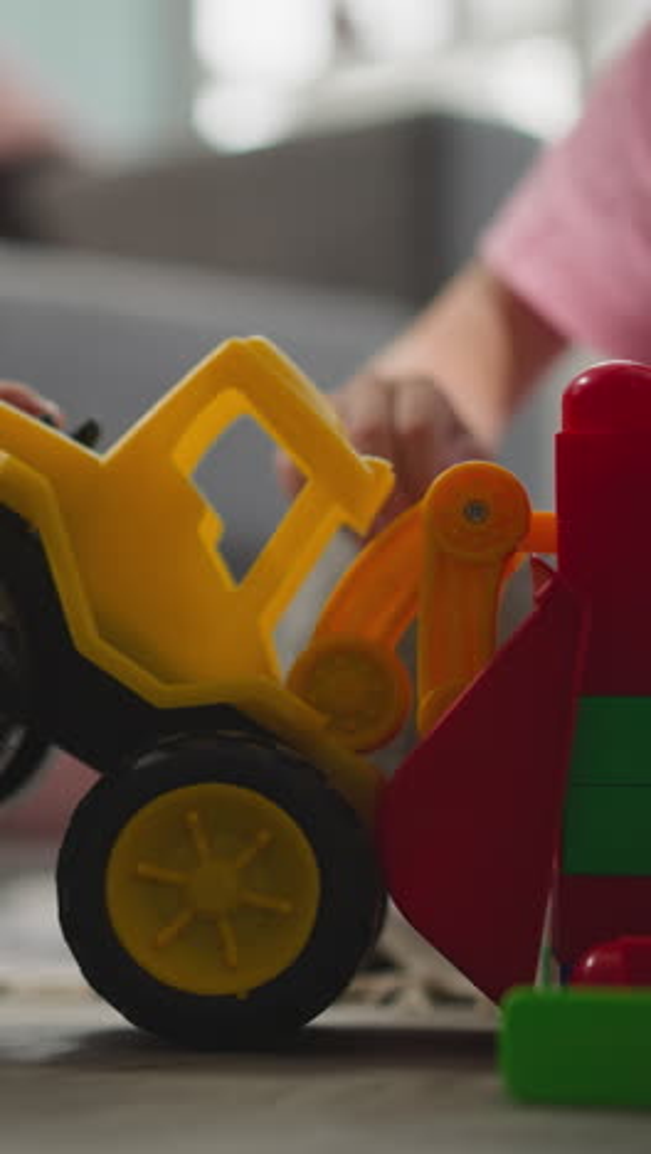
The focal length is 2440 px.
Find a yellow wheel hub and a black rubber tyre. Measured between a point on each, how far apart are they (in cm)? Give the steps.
Yellow wheel hub: at (213, 888), depth: about 66.7 cm
Black rubber tyre: at (326, 933), depth: about 66.2 cm
Difference across the image: about 3.3 cm
Depth difference = 66.7 - 66.2 = 0.5 cm
Total distance = sqrt(difference across the image^2 + depth difference^2) = sqrt(3.3^2 + 0.5^2) = 3.3 cm
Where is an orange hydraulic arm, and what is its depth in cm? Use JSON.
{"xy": [425, 583], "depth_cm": 67.5}
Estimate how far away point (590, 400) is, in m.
0.648
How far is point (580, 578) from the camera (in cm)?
65.5
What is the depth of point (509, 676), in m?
0.660
